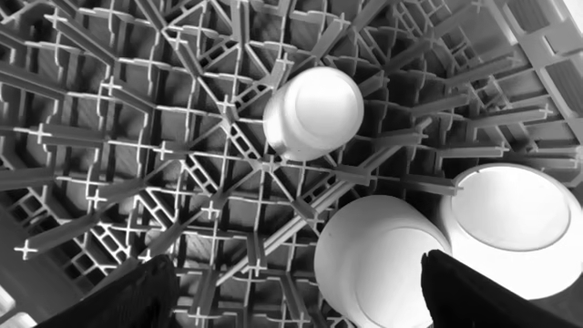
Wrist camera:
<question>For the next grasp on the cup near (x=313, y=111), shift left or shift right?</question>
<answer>Right.</answer>
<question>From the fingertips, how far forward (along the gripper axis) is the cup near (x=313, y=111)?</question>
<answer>127 mm.</answer>
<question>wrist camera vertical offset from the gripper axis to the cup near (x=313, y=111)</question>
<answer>16 mm up.</answer>
